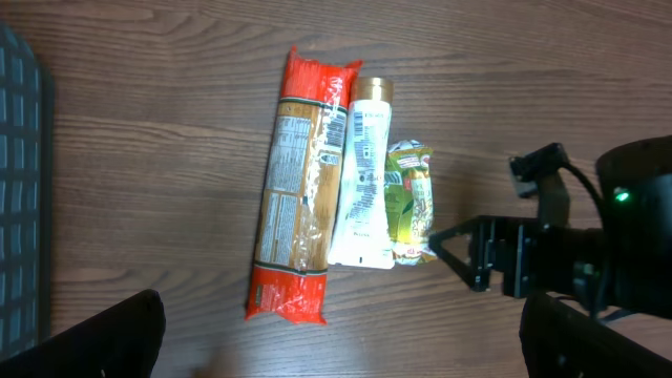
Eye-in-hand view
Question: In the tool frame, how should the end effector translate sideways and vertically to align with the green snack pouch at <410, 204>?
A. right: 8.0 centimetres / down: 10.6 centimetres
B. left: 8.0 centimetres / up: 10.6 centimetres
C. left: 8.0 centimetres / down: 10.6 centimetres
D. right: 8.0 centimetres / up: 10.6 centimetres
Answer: A.

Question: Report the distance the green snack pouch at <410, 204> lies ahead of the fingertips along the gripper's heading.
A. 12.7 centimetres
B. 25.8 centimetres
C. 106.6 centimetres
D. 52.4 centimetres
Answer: B.

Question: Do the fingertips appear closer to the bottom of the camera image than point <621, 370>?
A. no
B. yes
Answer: A.

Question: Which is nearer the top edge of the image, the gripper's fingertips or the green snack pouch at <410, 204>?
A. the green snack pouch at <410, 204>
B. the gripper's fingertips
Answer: A.

